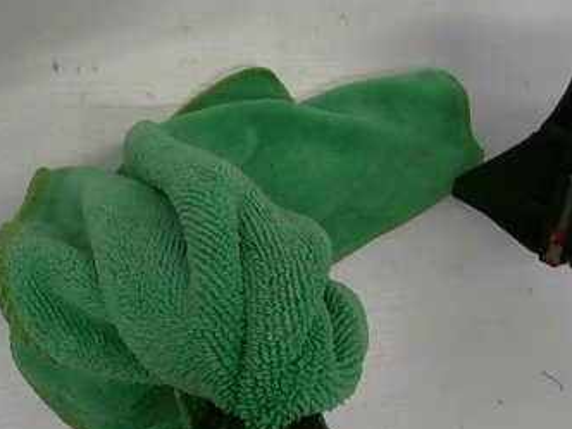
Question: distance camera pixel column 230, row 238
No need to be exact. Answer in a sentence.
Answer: Pixel column 230, row 238 lies at roughly 0.13 meters from the camera.

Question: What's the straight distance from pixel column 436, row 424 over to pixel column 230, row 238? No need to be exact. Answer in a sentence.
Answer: Between pixel column 436, row 424 and pixel column 230, row 238, the distance is 0.34 meters.

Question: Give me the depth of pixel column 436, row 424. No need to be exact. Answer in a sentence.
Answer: The picture puts pixel column 436, row 424 at a depth of 0.42 meters.

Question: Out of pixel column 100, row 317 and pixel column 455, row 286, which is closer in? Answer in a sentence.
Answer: Between pixel column 100, row 317 and pixel column 455, row 286, the one closer to the camera is pixel column 100, row 317.

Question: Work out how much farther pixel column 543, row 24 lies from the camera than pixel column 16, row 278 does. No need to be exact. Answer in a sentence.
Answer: Seen from the camera, pixel column 543, row 24 lies further off than pixel column 16, row 278 by about 0.28 meters.

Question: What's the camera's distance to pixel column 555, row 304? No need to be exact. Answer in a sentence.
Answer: By my estimate, pixel column 555, row 304 is 0.44 meters from the camera.

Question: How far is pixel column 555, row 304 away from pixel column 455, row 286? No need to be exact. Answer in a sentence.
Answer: Pixel column 555, row 304 and pixel column 455, row 286 are 0.08 meters apart.

